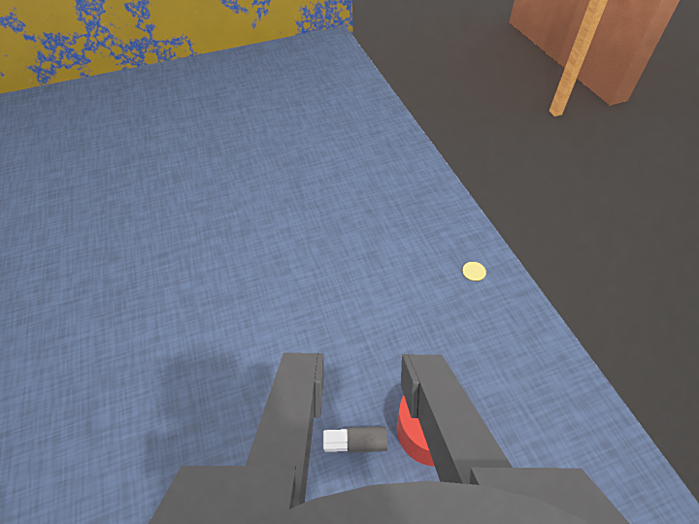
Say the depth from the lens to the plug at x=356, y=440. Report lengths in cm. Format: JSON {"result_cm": 28.8}
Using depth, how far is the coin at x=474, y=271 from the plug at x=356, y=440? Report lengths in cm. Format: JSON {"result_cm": 17.0}
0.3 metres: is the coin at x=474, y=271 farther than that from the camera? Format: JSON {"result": true}
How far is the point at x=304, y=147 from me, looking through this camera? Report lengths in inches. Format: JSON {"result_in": 19.0}
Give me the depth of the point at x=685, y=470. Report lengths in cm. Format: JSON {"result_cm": 106.3}
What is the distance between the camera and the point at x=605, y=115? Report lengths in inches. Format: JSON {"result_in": 73.8}
